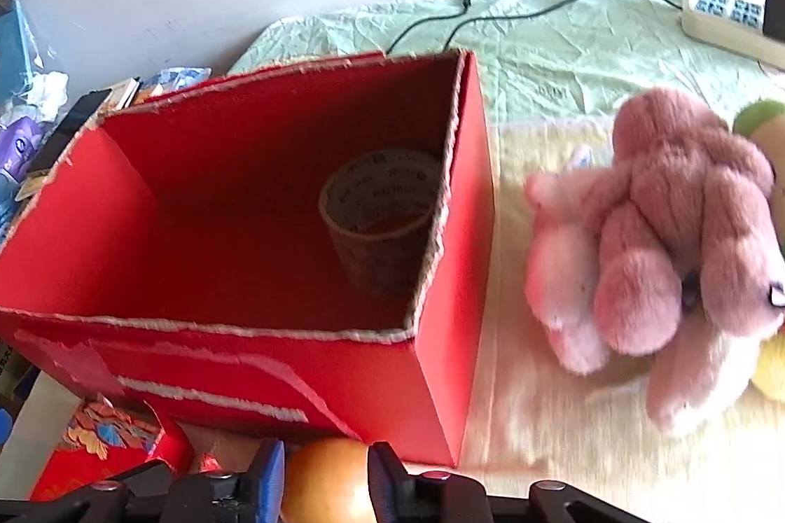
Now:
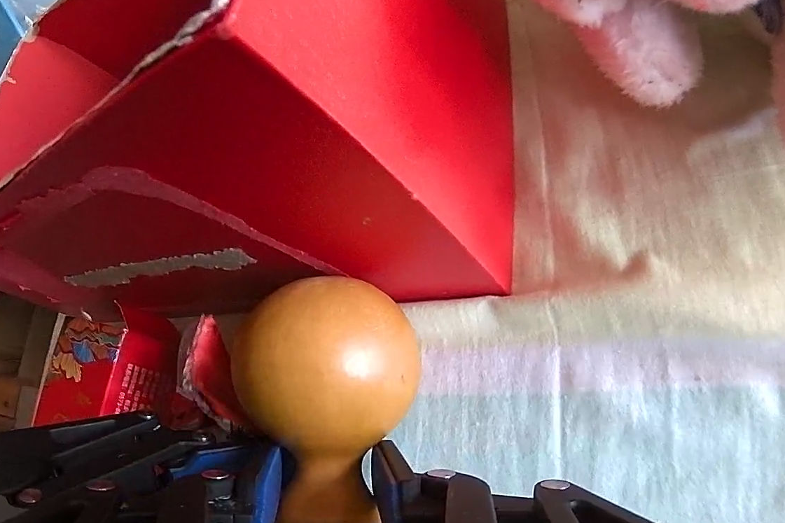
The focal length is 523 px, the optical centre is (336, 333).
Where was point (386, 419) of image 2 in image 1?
out of view
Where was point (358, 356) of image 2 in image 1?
out of view
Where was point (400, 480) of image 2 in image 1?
on the gripper
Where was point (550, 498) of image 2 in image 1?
on the gripper
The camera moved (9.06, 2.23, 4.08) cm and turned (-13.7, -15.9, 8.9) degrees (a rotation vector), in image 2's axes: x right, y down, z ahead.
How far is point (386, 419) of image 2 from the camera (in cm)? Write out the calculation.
Same point in image 1: out of view, so can't triangulate
Depth ≈ 12.2 cm
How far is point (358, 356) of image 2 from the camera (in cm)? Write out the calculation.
Same point in image 1: out of view, so can't triangulate
Depth ≈ 11.6 cm
